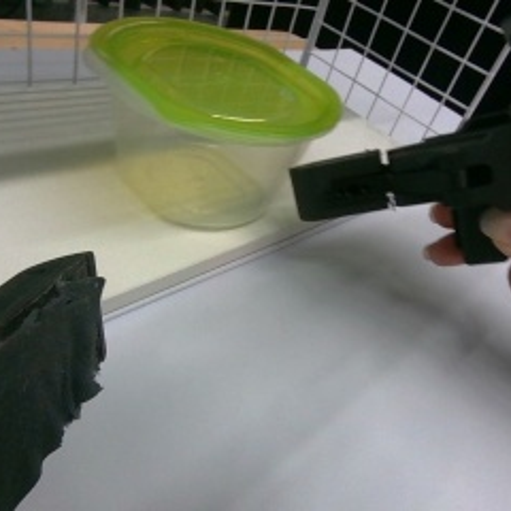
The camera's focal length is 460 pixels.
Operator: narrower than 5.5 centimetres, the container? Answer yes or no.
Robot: no
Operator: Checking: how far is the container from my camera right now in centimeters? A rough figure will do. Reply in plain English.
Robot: Relative to the camera, the container sits at a depth of 17 centimetres.
